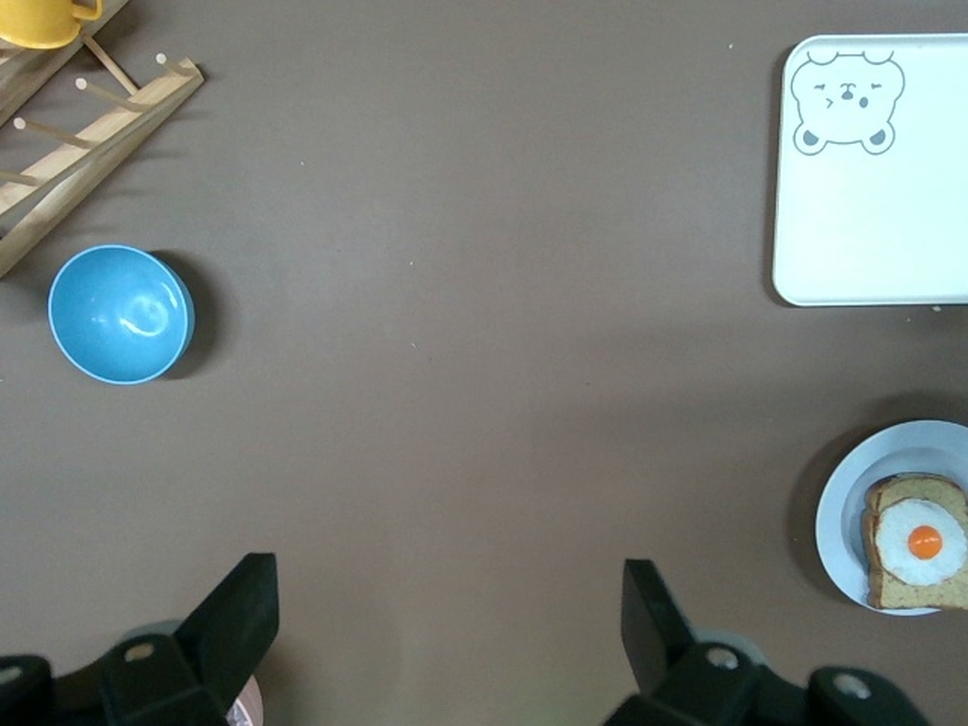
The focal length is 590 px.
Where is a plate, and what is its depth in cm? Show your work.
Location: (871, 162)
Edges: (870, 35), (870, 304)
Apparent size = 304 - 35 = 269 px
Actual size ~ 26.9 cm
Depth = focal length * actual size / apparent size = 590 * 26.9 / 269 = 59.0 cm
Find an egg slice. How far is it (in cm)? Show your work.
Location: (923, 545)
Edges: (921, 499), (921, 584)
Apparent size = 584 - 499 = 85 px
Actual size ~ 8.9 cm
Depth = focal length * actual size / apparent size = 590 * 8.9 / 85 = 61.8 cm
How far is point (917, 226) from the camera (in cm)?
61.0
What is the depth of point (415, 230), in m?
0.607
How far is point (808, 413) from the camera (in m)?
0.640
